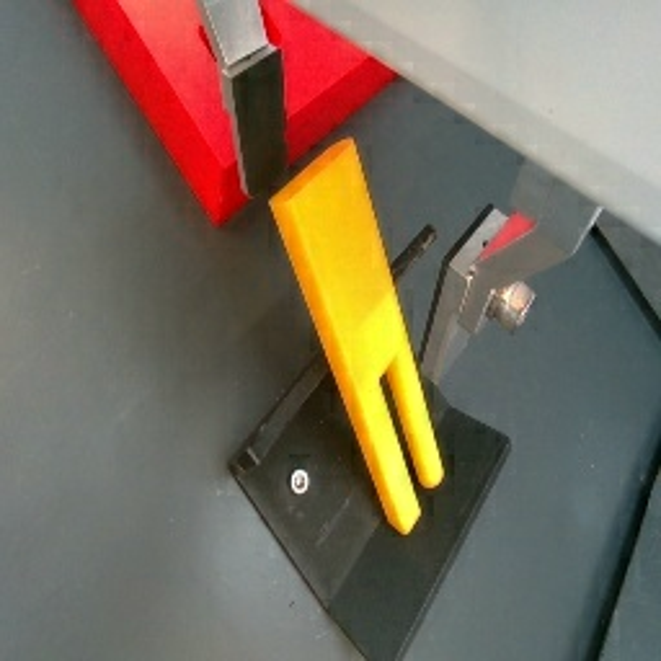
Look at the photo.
<question>Find the depth of the dark fixture seen at <355, 538>.</question>
<answer>The z-distance from the camera to the dark fixture seen at <355, 538> is 22.1 cm.</answer>
<question>Does pixel <200, 445> appear deeper in the image than pixel <636, 293>?</question>
<answer>No.</answer>
<question>Calculate the distance from the dark fixture seen at <355, 538> to pixel <476, 574>.</question>
<answer>Taking depth into account, the dark fixture seen at <355, 538> and pixel <476, 574> are 8.6 cm apart.</answer>
<question>Hey, which is nearer the camera, pixel <316, 463> or pixel <378, 68>?</question>
<answer>Of pixel <316, 463> and pixel <378, 68>, nearest the camera position is pixel <316, 463>.</answer>
<question>What depth would a depth sensor at the camera report for pixel <476, 574>?</question>
<answer>From the lens, pixel <476, 574> is about 24.8 cm away.</answer>
